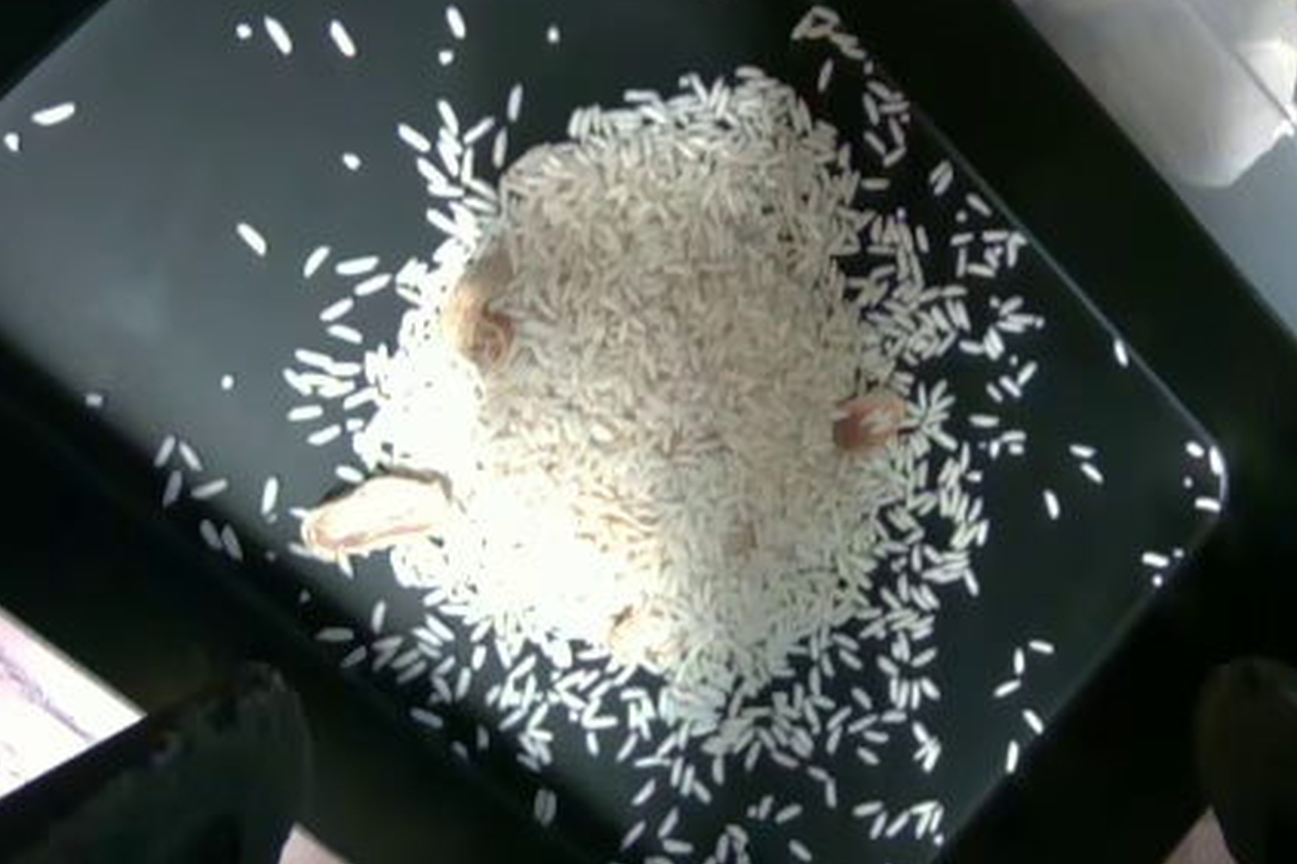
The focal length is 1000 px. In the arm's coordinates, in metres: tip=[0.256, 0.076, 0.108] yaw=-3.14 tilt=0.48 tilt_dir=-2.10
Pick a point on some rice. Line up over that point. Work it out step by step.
Rice: pixel (680, 392)
Where the gripper would land: (596, 498)
Error right in the image ~ 0.017 m
Error up in the image ~ 0.022 m
Image right, in the arm's axes = (cos(yaw), sin(yaw)) = (cos(-3.14), sin(-3.14)) = (-1.000, -0.002)
Image up, in the arm's axes = (-sin(yaw), cos(yaw)) = (0.002, -1.000)
Move = error right * image right + error up * image up = 0.017 * (-1.000, -0.002) + 0.022 * (0.002, -1.000) = (-0.017, -0.022) m
New position = tip + move = (0.256, 0.076) + (-0.017, -0.022) = (0.239, 0.054) m
Length of the move = sqrt((-0.017)**2 + (-0.022)**2) = 0.028 m
Already lined up (within 0.02 m)? 0.028 >= 0.02, so no
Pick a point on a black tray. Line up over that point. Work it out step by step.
Black tray: pixel (127, 210)
Where the gripper would land: (596, 498)
Error right in the image ~ -0.087 m
Error up in the image ~ 0.056 m
Image right, in the arm's axes = (cos(yaw), sin(yaw)) = (cos(-3.14), sin(-3.14)) = (-1.000, -0.002)
Image up, in the arm's axes = (-sin(yaw), cos(yaw)) = (0.002, -1.000)
Move = error right * image right + error up * image up = -0.087 * (-1.000, -0.002) + 0.056 * (0.002, -1.000) = (0.087, -0.056) m
New position = tip + move = (0.256, 0.076) + (0.087, -0.056) = (0.343, 0.020) m
Length of the move = sqrt(0.087**2 + (-0.056)**2) = 0.103 m
Already lined up (within 0.02 m)? 0.103 >= 0.02, so no
